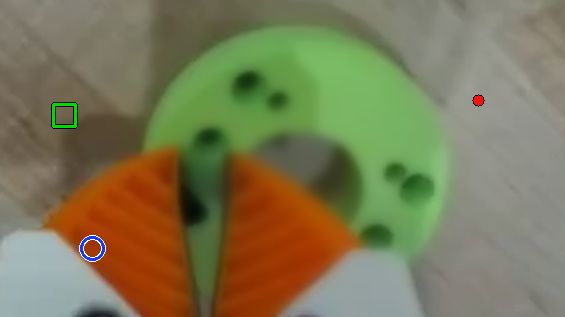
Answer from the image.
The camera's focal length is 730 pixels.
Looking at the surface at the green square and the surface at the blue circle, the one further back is the surface at the green square.
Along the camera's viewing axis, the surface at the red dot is 0.227 m out.
